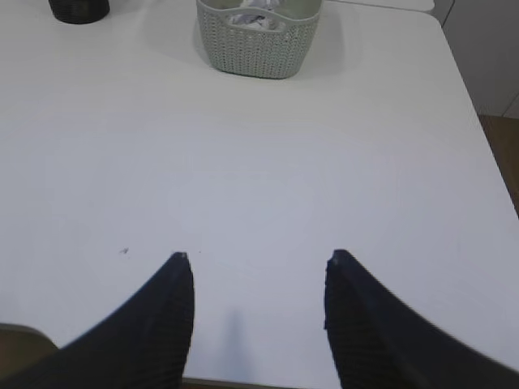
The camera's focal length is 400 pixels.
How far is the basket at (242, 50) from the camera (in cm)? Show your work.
Real span: about 13.6 cm
Opposite edges: (202, 39), (312, 39)
Span in the image = 312 - 202 = 110 px
Depth = focal length * real span / span in the image = 400 * 13.6 / 110 = 49.5 cm
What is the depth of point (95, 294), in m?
0.330
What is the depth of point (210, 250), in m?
0.363
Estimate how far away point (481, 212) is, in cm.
41.8
